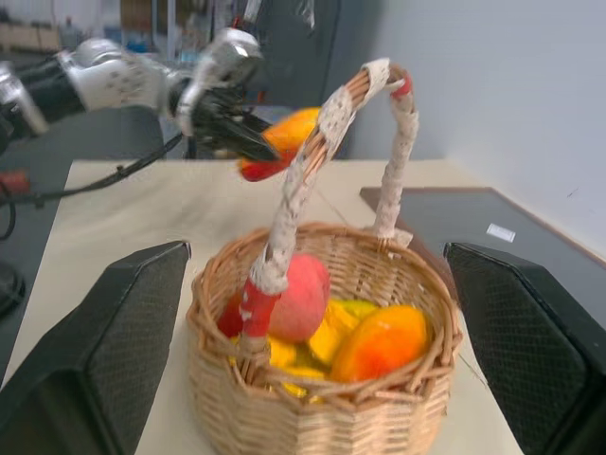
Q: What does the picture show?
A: A wicker basket of colorful fruit sits on a pale table between two dark gripper fingers, while another robot arm holds a red and yellow item behind it.
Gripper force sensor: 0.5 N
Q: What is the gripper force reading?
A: The gripper force reading is 0.5 N.
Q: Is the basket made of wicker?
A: Yes, the basket is made of woven wicker.
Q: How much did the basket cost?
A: I can't tell the basket's price from a photo.
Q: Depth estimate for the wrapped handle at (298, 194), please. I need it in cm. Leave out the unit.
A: 17.3
